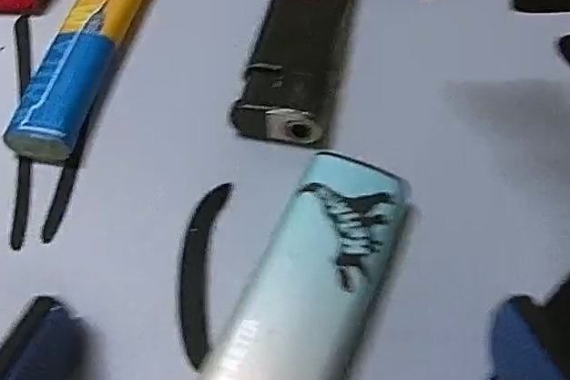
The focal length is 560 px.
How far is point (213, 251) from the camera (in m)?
0.12
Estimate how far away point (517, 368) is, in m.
0.09
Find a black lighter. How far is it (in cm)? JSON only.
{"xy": [290, 75], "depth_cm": 14.2}
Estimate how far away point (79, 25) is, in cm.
15.5
